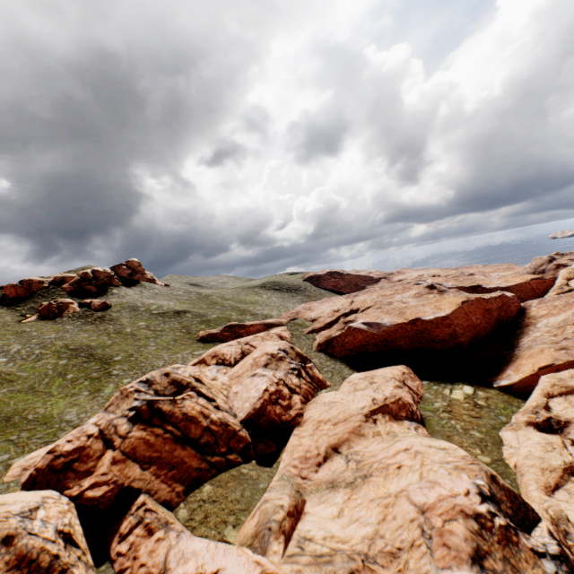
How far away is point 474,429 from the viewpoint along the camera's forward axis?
31.8 m

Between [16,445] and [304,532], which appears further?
[16,445]

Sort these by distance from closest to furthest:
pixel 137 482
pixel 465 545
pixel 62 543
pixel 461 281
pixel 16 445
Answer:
pixel 465 545 → pixel 62 543 → pixel 137 482 → pixel 16 445 → pixel 461 281

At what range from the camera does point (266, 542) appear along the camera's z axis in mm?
18062

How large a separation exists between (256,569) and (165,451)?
38.7 ft

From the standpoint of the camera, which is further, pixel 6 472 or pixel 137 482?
pixel 6 472

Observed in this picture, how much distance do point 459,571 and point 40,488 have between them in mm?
27030

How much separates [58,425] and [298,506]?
26.1 meters

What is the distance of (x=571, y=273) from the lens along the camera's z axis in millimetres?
63562

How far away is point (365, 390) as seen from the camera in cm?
3459

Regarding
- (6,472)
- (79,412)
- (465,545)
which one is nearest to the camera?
(465,545)

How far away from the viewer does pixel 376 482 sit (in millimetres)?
21359

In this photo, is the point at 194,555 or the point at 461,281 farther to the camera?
the point at 461,281

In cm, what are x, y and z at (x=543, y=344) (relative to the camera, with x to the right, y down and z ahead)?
(3813, 859, 4259)

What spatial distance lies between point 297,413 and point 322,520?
459 inches

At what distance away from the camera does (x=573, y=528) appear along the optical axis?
19.7 m

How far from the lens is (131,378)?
39000 mm

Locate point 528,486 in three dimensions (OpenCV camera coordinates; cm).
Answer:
(1957, 1616, 2323)

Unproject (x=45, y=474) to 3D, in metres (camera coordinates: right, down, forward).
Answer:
(-17.59, 13.68, 20.89)

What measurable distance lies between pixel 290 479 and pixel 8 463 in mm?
24643

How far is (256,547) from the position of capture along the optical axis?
1791cm

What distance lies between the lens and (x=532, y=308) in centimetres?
5591

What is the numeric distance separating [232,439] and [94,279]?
197 feet
